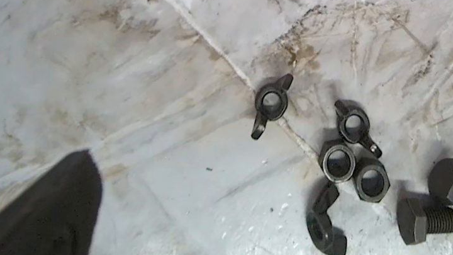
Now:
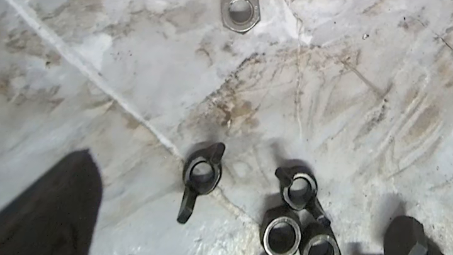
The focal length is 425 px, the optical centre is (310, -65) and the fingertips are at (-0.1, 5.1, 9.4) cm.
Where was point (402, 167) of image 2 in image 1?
[446, 117]
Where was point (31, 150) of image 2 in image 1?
[133, 70]
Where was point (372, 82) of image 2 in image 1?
[419, 39]
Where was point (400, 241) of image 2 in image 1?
[444, 177]
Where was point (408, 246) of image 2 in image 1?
[451, 180]
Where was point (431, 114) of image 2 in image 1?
out of view
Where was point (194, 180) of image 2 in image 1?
[264, 108]
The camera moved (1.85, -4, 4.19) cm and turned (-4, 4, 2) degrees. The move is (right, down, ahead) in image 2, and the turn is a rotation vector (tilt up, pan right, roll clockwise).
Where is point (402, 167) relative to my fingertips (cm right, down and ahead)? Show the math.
Same point in image 1: (446, 117)
Lens distortion: small
Without the rotation = (446, 117) rotated by (4, -4, -2) degrees = (416, 76)
Disparity in y = 76 − 167 = -91 px
Pixels from centre = 76 − (-65) = 141 px
Depth = (focal length × move down − pixels from centre × move ahead) / disparity = (425 × (-4) − 141 × 4.19) / (-91) = (-1700 − 590.79) / (-91) = -2290.79 / (-91) = 25.2 cm
Right of the camera ≈ 5.5 cm
Down from the camera ≈ 12.8 cm
From the fingertips = (right, down, depth) − fingertips = (5.5, 12.8, 25.2) − (-0.1, 5.1, 9.4) = (5.6, 7.7, 15.8) cm
If I closed now, would that point be between the fingertips? no
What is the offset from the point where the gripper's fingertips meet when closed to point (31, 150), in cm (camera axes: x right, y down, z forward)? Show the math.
Same point in image 1: (133, 70)
Lens distortion: small
Without the rotation = (133, 70) rotated by (4, -4, -2) degrees = (106, 48)
Disparity in y = 48 − 150 = -102 px
Pixels from centre = 48 − (-65) = 113 px
Depth = (focal length × move down − pixels from centre × move ahead) / disparity = (425 × (-4) − 113 × 4.19) / (-102) = (-1700 − 473.47) / (-102) = -2173.47 / (-102) = 21.3 cm
Right of the camera ≈ -14.0 cm
Down from the camera ≈ 10.0 cm
From the fingertips = (right, down, depth) − fingertips = (-14.0, 10.0, 21.3) − (-0.1, 5.1, 9.4) = (-13.9, 4.9, 11.9) cm
If I closed now, would that point be between the fingertips? no
